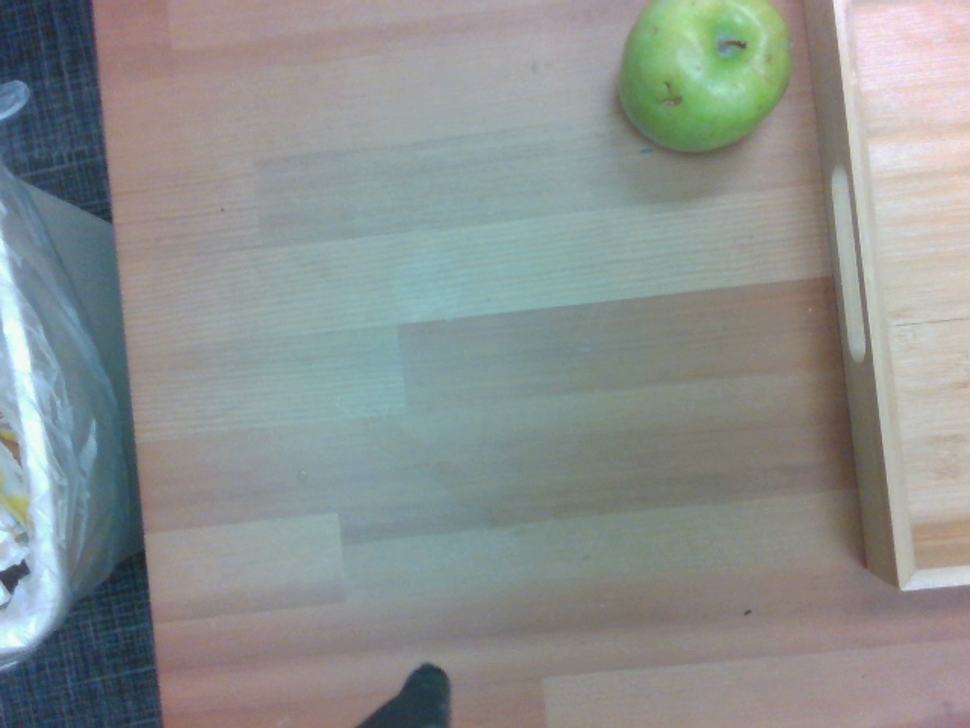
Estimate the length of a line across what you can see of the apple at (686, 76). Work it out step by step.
Actual span ~ 7.6 cm
Opposite edges: (620, 76), (790, 76)
Apparent span = 790 - 620 = 170 px
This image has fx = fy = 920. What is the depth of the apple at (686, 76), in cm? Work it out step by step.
Distance = focal length * actual span / apparent span = 920 * 7.6 / 170 = 41.1 cm
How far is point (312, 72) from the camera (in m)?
0.474
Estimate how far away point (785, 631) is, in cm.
45.2
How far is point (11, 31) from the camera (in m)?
1.124
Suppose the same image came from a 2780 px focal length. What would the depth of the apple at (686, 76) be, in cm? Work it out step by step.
Distance = focal length * actual span / apparent span = 2780 * 7.6 / 170 = 124.3 cm
